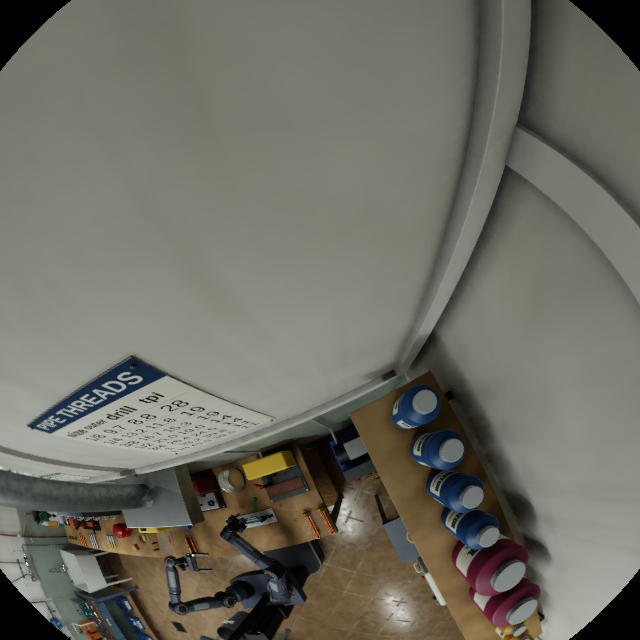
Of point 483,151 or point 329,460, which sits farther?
point 329,460

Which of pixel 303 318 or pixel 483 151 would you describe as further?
pixel 303 318

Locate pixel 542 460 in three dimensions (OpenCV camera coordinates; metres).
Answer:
(0.420, 0.265, 0.267)

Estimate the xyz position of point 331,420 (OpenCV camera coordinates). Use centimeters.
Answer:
(6.4, 55.9, 128.1)

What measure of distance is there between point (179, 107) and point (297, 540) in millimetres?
1724

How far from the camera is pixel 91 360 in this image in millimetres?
195

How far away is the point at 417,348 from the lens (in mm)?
617

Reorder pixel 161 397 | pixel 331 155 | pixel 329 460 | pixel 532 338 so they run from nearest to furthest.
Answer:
1. pixel 331 155
2. pixel 532 338
3. pixel 161 397
4. pixel 329 460

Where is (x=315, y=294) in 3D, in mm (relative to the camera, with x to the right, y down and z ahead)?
(-5, -30, 284)

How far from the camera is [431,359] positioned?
648 millimetres

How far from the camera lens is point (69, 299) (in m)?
0.132

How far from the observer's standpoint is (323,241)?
221 millimetres

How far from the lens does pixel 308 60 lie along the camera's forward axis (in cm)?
8.5

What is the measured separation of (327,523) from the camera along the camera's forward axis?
41.38 inches

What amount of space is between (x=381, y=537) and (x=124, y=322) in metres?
2.559

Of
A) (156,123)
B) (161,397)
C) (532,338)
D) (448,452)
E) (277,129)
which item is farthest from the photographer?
(448,452)

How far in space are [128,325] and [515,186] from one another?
45.4 cm

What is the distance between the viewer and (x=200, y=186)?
13.1 cm

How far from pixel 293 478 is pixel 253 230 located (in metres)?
1.458

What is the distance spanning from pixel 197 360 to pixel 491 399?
552 millimetres

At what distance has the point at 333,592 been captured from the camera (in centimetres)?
129.9

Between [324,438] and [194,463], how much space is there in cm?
138.8

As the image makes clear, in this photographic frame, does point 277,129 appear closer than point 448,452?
Yes
